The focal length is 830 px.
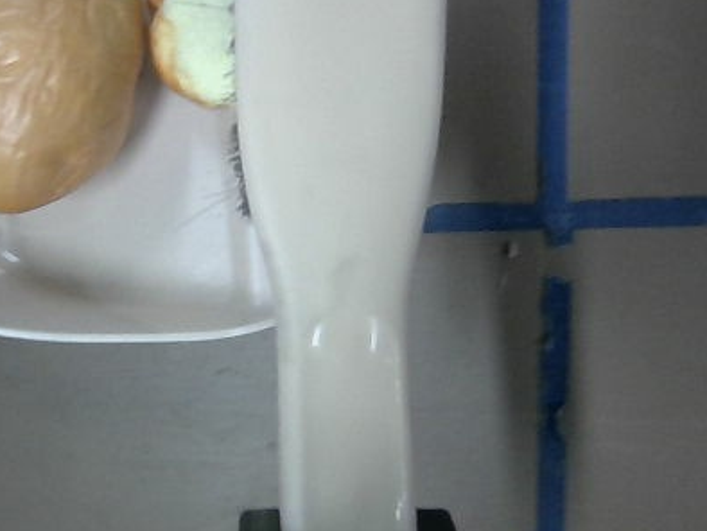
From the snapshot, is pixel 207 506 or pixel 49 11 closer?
pixel 49 11

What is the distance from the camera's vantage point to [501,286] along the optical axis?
0.30 m

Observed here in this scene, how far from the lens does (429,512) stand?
0.16 metres

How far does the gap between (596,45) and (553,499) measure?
0.16 m

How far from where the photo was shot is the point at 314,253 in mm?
152

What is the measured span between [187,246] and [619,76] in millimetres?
163

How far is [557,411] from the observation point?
0.31 meters

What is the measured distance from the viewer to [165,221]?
0.30 m

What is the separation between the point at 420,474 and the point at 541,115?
136mm

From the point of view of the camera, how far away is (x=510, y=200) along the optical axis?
300 millimetres

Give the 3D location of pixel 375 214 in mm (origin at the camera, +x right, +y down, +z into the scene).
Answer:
(4, -9, 153)

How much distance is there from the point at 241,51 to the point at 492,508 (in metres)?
0.21

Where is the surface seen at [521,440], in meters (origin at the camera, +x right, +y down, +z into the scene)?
(0.060, 0.063, 0.308)

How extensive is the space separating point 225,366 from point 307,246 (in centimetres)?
16.9

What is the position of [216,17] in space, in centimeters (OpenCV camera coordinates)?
(-4.3, -7.8, 26.0)

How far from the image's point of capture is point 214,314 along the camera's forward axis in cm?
30.5

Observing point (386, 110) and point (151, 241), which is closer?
point (386, 110)

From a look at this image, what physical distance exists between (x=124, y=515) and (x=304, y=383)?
0.657ft

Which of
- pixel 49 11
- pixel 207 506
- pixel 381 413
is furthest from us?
pixel 207 506

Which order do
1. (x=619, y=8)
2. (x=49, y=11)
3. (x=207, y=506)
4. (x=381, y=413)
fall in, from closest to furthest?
1. (x=381, y=413)
2. (x=49, y=11)
3. (x=619, y=8)
4. (x=207, y=506)

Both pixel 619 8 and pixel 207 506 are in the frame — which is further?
pixel 207 506

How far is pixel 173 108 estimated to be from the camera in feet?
0.98

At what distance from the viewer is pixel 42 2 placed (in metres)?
0.24
